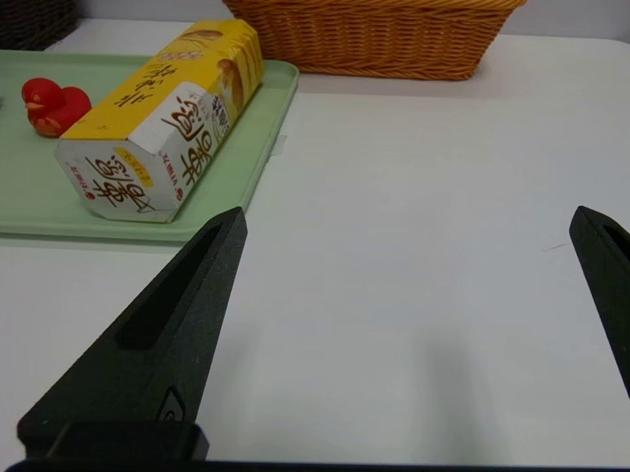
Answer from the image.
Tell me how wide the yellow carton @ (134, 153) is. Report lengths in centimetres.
7 centimetres

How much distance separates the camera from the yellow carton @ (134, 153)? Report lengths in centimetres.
23 centimetres

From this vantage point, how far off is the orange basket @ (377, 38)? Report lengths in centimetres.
41 centimetres

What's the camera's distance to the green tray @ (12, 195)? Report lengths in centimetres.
29 centimetres

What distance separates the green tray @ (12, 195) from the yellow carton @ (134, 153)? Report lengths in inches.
5 inches

